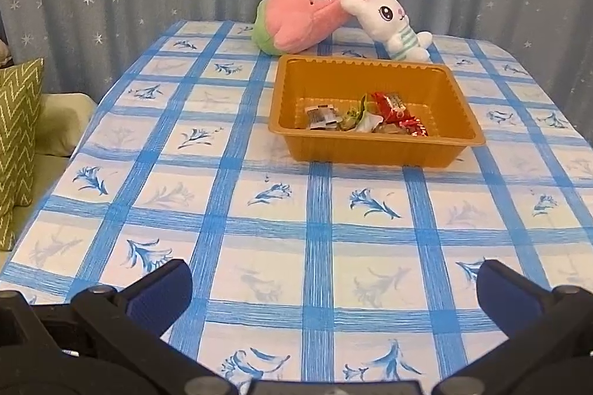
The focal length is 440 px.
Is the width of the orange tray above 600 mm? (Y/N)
N

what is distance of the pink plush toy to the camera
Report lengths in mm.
~747 mm

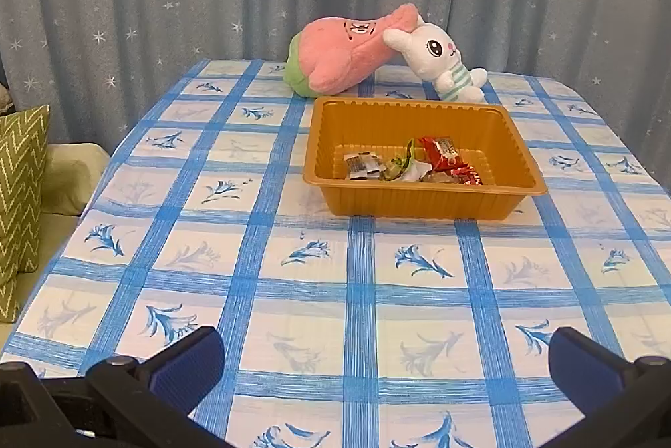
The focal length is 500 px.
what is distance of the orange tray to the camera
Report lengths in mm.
~692 mm

